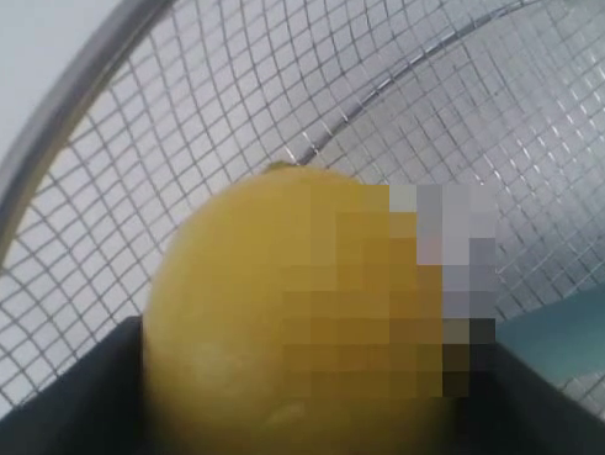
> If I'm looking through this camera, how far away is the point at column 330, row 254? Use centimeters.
9.4 cm.
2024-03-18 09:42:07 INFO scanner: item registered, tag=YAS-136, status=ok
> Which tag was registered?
YAS-136
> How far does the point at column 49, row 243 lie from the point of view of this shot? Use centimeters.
17.0 cm.
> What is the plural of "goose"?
Geese
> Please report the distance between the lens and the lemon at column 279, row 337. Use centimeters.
9.1 cm.
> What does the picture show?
A rounded yellow object, partly covered by a pixelated patch, is seen close up in front of a wire mesh with metal rims.
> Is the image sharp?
No, it looks soft and blurry, and part of it is pixelated.
